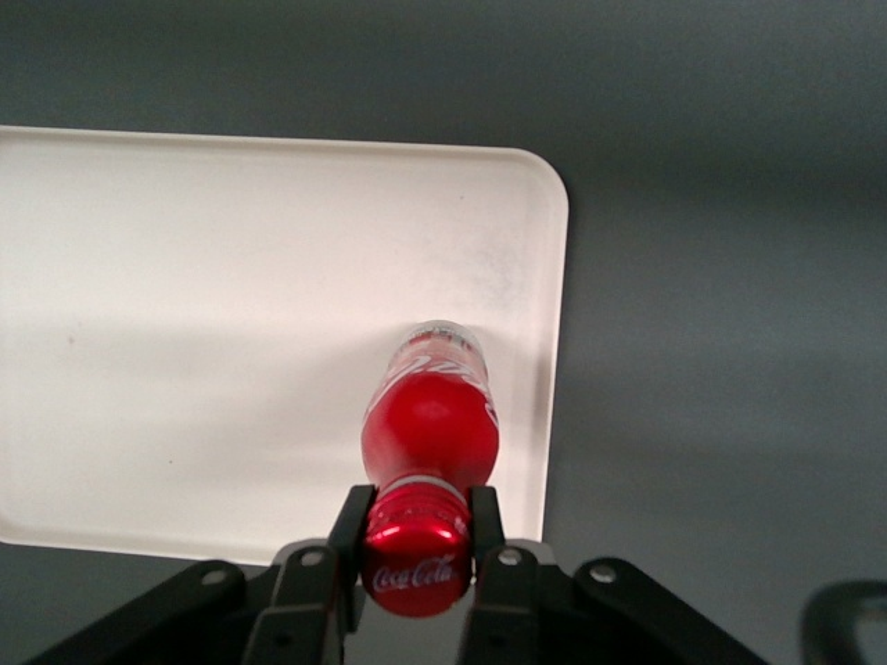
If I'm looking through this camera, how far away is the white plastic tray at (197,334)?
~33.7 centimetres.
